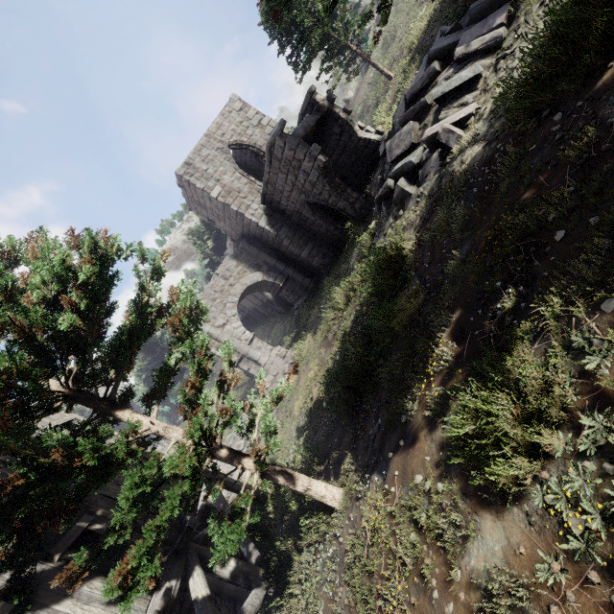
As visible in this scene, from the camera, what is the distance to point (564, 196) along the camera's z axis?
362 centimetres

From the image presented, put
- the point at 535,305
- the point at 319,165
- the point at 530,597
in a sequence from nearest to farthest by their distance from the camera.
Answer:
the point at 530,597 < the point at 535,305 < the point at 319,165

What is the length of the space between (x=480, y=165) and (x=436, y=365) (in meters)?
3.81

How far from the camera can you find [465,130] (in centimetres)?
673

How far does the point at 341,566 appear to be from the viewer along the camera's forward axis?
5531 mm

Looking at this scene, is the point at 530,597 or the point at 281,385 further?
the point at 281,385

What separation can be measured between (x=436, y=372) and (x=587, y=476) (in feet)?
6.84

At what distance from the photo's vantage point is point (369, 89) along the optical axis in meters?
28.2

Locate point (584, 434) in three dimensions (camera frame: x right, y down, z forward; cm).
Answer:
(223, 102, 247)

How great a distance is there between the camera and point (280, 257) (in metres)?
19.6

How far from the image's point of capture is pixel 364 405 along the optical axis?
22.9 feet

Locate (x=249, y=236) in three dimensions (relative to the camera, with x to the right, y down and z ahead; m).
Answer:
(-3.59, -4.44, 19.33)

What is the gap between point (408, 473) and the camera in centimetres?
431

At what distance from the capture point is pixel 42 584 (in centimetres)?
507

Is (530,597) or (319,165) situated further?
(319,165)

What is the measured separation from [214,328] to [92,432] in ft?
37.6

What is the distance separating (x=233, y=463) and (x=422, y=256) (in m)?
5.68

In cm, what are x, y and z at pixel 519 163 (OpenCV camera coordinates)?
(320, -216, 462)

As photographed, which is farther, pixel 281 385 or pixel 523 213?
pixel 281 385

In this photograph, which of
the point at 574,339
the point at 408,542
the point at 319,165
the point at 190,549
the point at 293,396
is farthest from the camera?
the point at 293,396

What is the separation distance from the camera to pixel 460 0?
11.7 metres

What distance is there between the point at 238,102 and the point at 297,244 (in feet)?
29.0

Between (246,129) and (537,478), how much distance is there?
1954 cm
